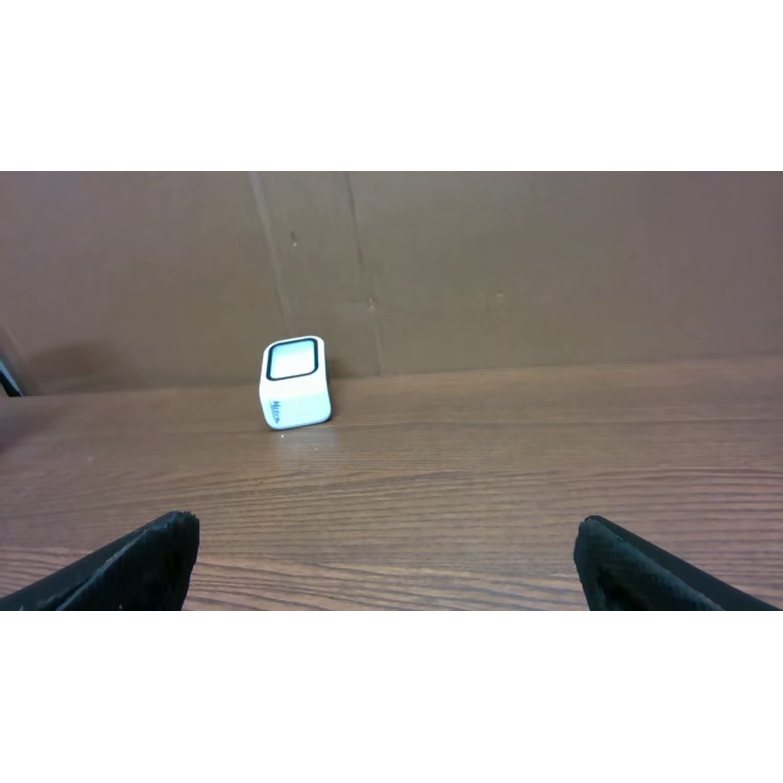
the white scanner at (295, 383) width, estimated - 89 mm
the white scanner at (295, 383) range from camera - 506 mm
